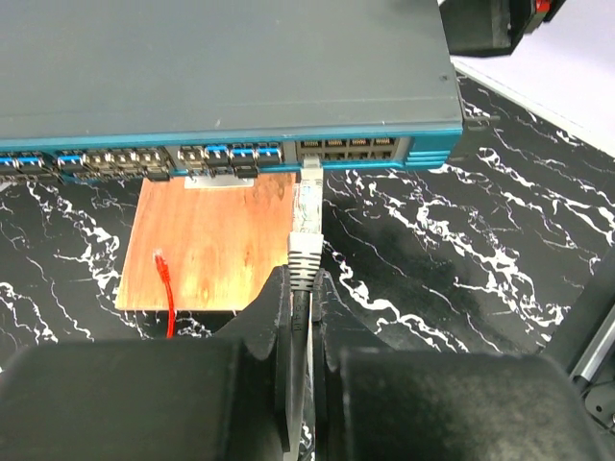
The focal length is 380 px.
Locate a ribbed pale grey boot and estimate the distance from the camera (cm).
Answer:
(305, 264), 14.0 cm

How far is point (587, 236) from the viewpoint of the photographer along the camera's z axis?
0.49m

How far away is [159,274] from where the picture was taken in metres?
0.47

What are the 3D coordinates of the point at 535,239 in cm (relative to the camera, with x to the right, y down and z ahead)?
(29.7, 0.7, 48.7)

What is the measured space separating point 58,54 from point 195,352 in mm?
266

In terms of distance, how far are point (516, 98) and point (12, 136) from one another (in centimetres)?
64.3

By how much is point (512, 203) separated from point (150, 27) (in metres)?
0.48

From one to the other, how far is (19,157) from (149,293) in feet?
0.95

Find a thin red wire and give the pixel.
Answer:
(164, 279)

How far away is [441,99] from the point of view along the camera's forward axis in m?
0.21

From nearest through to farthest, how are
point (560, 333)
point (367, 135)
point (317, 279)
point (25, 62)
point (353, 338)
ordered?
point (353, 338), point (317, 279), point (367, 135), point (25, 62), point (560, 333)

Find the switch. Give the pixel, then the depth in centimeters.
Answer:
[222, 58], 22.1 centimeters

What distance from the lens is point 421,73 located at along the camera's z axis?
0.702 ft

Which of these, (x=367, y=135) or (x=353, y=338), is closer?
(x=353, y=338)

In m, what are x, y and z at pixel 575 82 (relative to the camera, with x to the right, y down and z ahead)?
(0.392, -0.224, 0.546)

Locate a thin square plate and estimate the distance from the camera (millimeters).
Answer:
[212,241], 495 millimeters

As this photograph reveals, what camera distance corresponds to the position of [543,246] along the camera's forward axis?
48.3 cm

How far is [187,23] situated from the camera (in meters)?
0.23

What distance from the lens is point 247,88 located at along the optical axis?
212 millimetres

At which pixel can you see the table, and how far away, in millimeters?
(461, 250), 486 millimeters

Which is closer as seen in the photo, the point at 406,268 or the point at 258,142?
the point at 258,142

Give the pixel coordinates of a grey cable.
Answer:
(300, 331)

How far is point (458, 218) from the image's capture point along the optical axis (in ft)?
1.66
